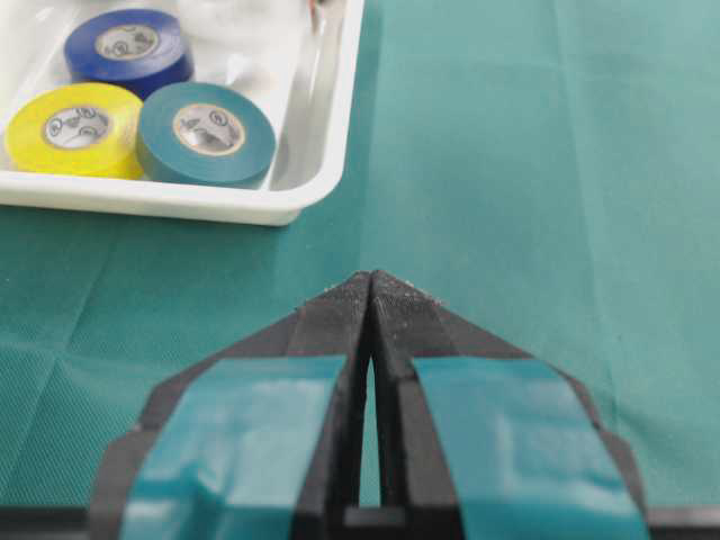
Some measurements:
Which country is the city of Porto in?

Portugal

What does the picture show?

A gripper with black and teal fingers is over a green cloth, near a white tray holding rolls of coloured tape.

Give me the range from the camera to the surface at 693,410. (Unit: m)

0.277 m

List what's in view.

Tape rolls, white tray, green cloth, gripper fingers

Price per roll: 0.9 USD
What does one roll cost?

One roll costs 0.9 USD.

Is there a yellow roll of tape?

Yes, there is.

